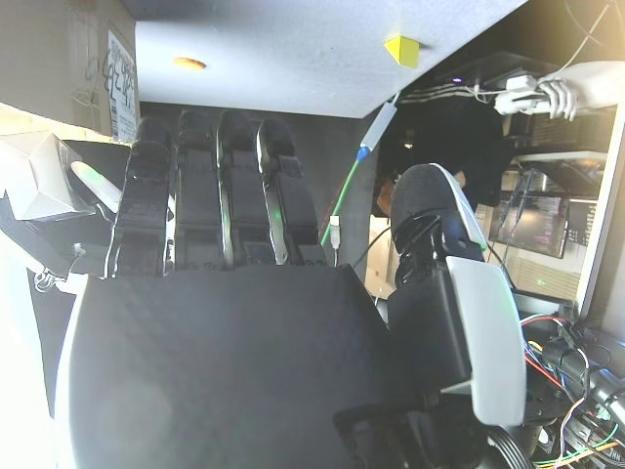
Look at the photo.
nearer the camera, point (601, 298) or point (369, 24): Point (369, 24).
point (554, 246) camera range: 2230 millimetres.
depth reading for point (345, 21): 326 millimetres.
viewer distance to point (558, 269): 2206 millimetres.
